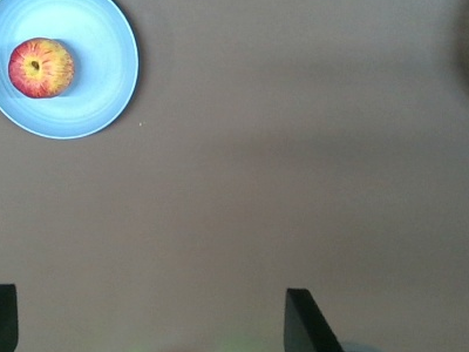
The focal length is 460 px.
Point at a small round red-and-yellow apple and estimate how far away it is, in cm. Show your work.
Location: (40, 67)
Opposite edges: (8, 68), (74, 68)
Apparent size = 74 − 8 = 66 px
True size ≈ 7.5 cm
Depth = focal length × true size / apparent size = 460 × 7.5 / 66 = 52.3 cm
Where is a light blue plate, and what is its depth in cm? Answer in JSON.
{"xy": [63, 8], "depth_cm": 55.8}
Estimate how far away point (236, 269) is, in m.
0.65
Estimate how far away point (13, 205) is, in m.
0.64
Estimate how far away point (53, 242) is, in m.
0.65
